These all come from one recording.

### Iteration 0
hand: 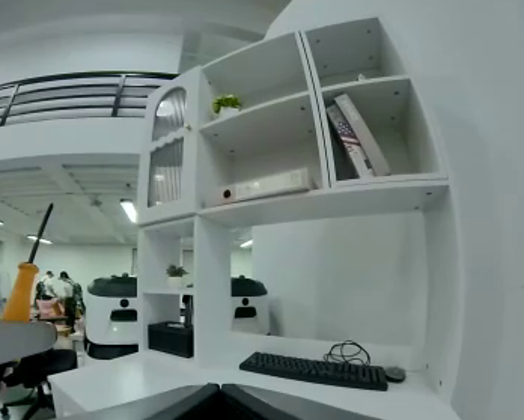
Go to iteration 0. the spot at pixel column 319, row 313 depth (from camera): 113.8 centimetres
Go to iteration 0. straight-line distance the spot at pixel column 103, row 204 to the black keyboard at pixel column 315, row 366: 349.0 centimetres

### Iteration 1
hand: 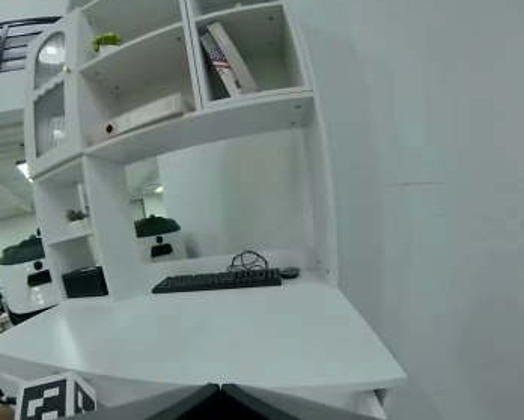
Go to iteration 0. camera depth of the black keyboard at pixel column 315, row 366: 56.2 centimetres
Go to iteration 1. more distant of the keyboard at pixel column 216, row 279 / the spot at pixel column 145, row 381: the keyboard at pixel column 216, row 279
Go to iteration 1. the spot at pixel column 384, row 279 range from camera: 68.5 centimetres
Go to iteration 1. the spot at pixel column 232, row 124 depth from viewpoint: 68.9 centimetres
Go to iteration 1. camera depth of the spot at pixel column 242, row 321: 42.3 centimetres
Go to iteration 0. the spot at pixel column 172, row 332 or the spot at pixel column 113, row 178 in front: the spot at pixel column 172, row 332
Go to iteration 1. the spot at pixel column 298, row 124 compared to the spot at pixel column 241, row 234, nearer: the spot at pixel column 298, row 124
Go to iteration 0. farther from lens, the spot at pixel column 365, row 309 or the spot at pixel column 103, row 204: the spot at pixel column 103, row 204
